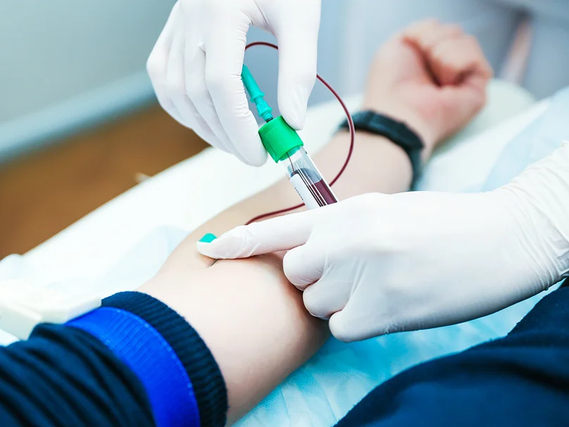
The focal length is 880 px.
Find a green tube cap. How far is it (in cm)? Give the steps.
Pixel: (279, 138)
Edges: (267, 122), (289, 151)
Apparent span = √((289 − 267)² + (151 − 122)²) = 36 px
True span ≈ 2.0 cm
Depth = focal length × true span / apparent span = 880 × 2.0 / 36 = 48.9 cm
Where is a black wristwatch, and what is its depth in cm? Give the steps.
Pixel: (390, 134)
Edges: (355, 113), (421, 153)
Apparent span = √((421 − 355)² + (153 − 113)²) = 77 px
True span ≈ 5.5 cm
Depth = focal length × true span / apparent span = 880 × 5.5 / 77 = 62.9 cm
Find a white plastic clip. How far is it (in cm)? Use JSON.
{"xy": [28, 305], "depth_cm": 42.7}
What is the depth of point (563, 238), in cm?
45.9
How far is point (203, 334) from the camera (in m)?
0.440
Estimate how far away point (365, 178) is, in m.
0.582
